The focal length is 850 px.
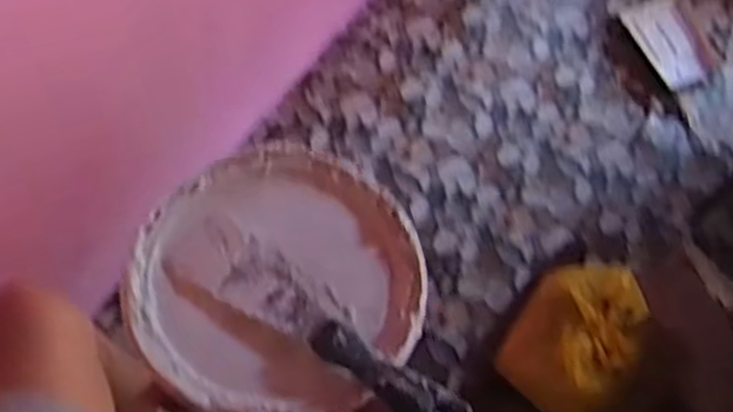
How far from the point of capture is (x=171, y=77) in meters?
2.375

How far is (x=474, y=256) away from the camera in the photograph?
284.1 cm

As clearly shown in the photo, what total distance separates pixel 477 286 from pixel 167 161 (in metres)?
1.071

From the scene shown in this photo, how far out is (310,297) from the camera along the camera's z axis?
0.522 metres

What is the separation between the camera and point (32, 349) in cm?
67.9

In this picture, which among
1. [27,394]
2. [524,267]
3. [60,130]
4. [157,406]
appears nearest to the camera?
[157,406]

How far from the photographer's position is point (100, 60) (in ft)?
7.254

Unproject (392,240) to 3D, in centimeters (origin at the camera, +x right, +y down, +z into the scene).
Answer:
(1.7, 2.2, 54.6)

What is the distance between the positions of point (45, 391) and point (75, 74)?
1.662 metres

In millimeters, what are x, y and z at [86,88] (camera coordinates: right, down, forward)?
(-731, -305, 2218)

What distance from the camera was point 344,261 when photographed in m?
0.547

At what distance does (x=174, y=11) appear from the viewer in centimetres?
225.0

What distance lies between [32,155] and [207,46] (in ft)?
1.864

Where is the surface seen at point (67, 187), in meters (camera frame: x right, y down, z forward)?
(-0.802, -0.049, 2.276)

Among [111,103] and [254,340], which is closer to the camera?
[254,340]

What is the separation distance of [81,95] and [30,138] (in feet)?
0.558

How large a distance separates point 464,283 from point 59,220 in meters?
1.284

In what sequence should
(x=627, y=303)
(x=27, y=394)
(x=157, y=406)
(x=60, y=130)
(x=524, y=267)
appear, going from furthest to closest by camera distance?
(x=524, y=267), (x=60, y=130), (x=627, y=303), (x=27, y=394), (x=157, y=406)

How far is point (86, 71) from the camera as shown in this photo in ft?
7.200

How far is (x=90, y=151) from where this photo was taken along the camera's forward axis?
2.286 m

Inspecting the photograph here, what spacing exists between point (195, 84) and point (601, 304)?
132.1 cm

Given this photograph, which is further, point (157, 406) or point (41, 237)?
point (41, 237)

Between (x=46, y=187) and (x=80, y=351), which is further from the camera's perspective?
(x=46, y=187)
